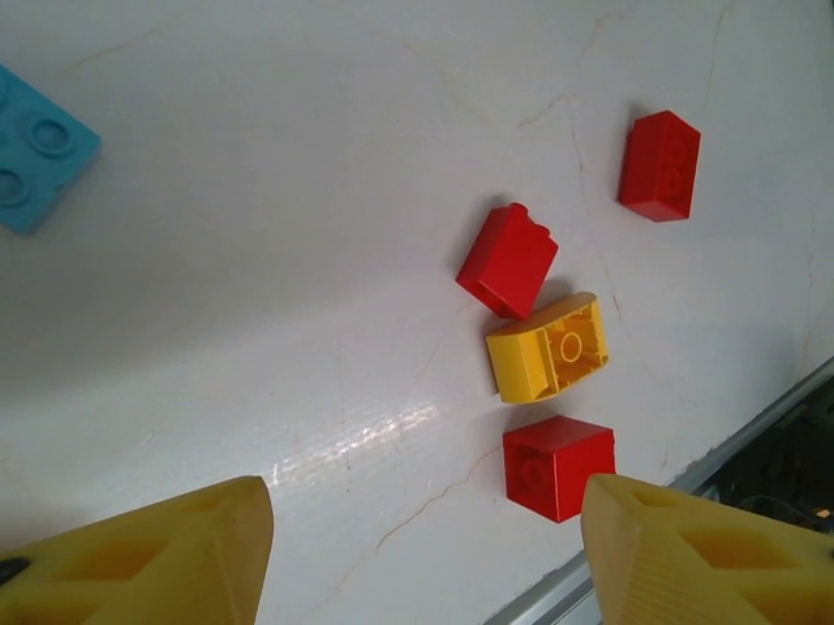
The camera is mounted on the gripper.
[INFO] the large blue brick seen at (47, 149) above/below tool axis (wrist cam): Up by 0.05 m
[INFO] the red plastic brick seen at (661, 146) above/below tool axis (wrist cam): Up by 0.04 m
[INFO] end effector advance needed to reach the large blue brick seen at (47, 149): 0.06 m
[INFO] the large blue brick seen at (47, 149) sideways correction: Left by 0.09 m
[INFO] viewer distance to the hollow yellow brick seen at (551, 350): 0.22 m
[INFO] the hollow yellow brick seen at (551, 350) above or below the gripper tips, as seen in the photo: Above
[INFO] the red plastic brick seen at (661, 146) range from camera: 0.26 m
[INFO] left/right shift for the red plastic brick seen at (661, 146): Right by 0.12 m
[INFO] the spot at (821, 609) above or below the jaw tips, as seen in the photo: Below
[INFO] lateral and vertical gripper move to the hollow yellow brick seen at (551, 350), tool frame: Right by 0.06 m and down by 0.04 m
